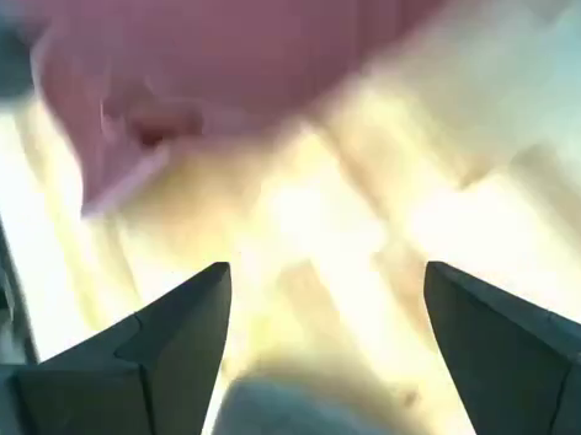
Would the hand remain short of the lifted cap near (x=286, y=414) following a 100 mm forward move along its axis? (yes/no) no
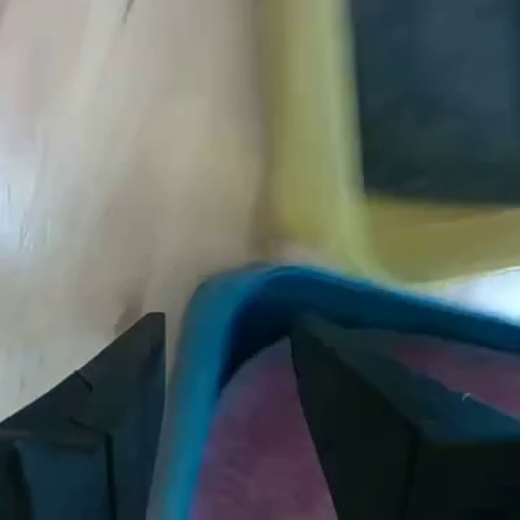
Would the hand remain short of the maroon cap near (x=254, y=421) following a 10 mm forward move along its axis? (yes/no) yes
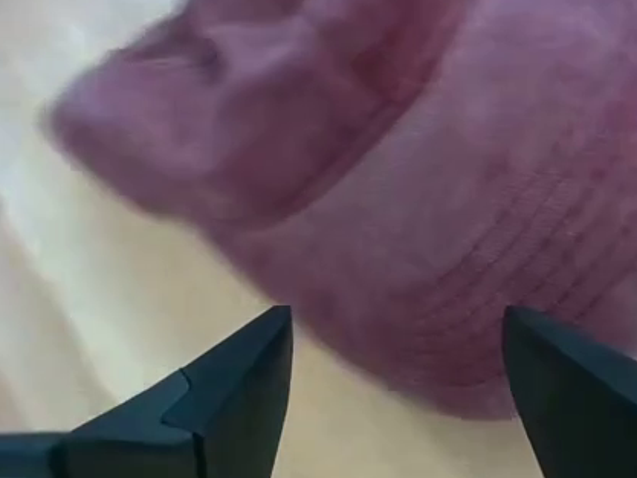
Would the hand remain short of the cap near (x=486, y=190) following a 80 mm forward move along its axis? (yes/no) no
